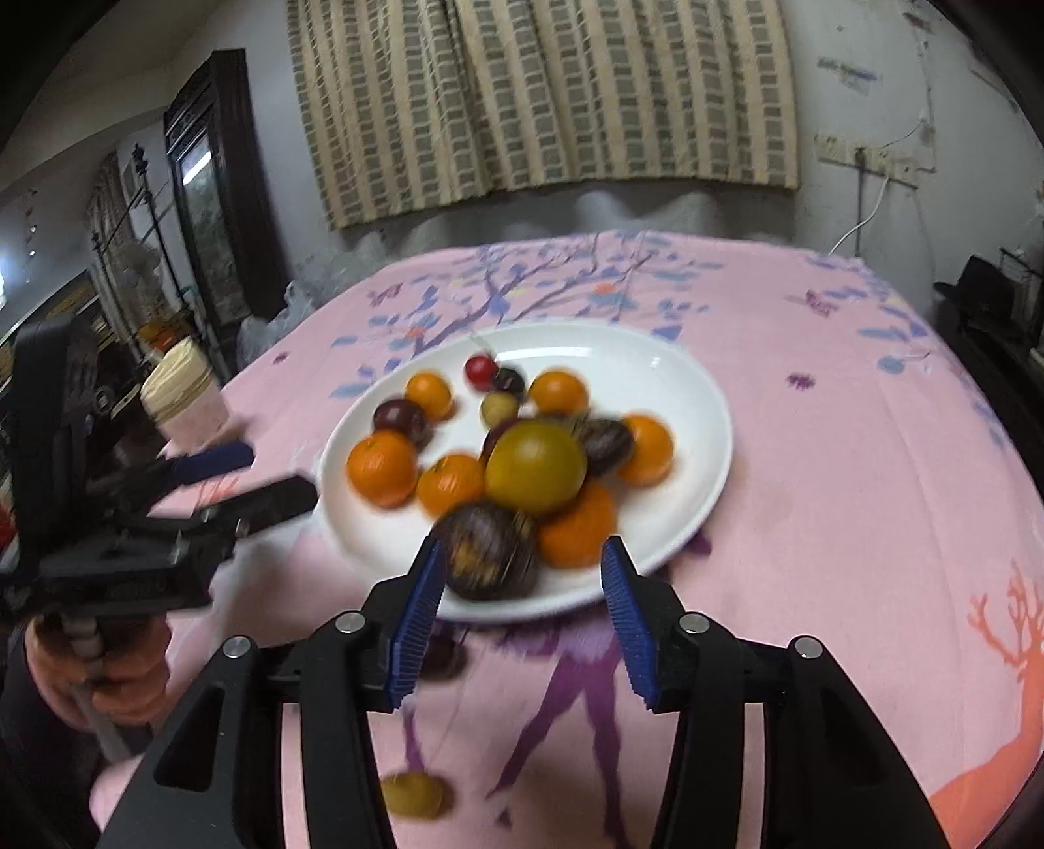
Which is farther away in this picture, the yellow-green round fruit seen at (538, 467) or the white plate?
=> white plate
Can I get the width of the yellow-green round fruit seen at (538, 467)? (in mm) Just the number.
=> 39
